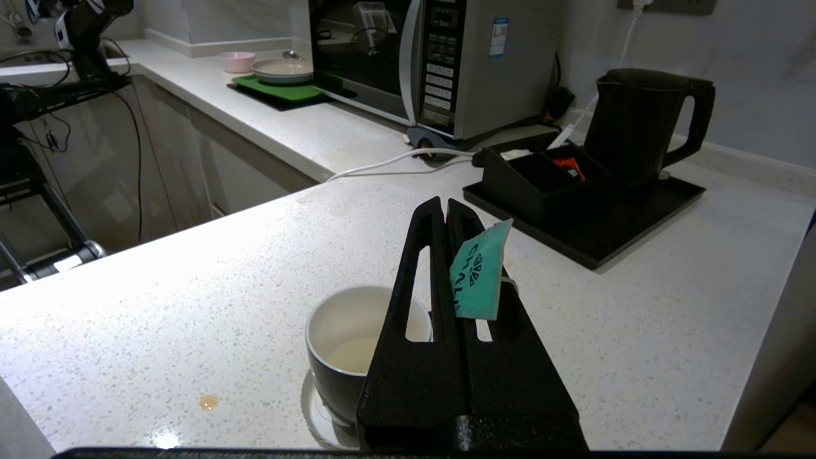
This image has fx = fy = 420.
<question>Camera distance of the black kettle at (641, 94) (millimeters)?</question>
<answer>In camera coordinates, the black kettle at (641, 94) has a depth of 604 mm.</answer>
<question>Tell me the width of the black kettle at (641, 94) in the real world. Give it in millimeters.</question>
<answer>The real-world width of the black kettle at (641, 94) is close to 187 mm.</answer>
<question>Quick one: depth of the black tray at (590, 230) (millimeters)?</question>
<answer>The estimated depth of the black tray at (590, 230) from the camera is 599 mm.</answer>
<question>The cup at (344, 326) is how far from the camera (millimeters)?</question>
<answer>From the lens, the cup at (344, 326) is about 341 mm away.</answer>
